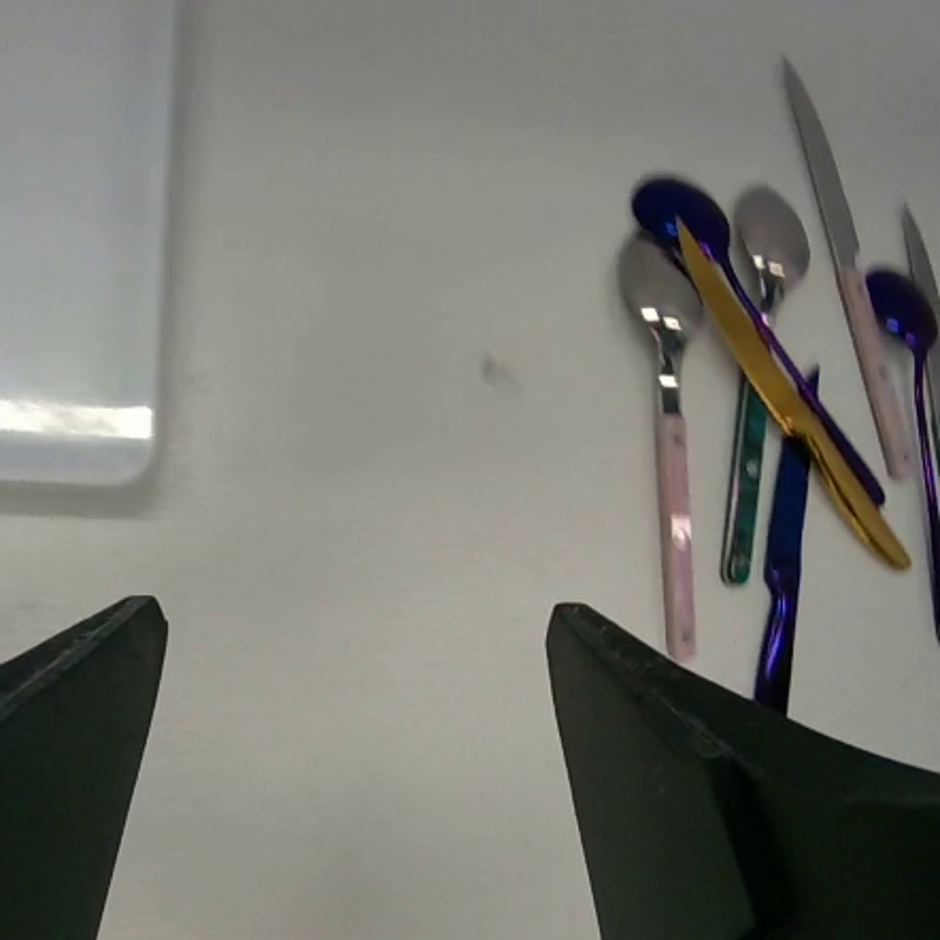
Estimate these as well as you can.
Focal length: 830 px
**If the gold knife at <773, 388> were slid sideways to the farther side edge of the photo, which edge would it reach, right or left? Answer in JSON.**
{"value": "left"}

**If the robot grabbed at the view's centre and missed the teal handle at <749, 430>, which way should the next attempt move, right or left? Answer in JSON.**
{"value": "right"}

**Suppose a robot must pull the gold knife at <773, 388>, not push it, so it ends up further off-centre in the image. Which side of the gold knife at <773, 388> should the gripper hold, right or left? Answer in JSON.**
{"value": "right"}

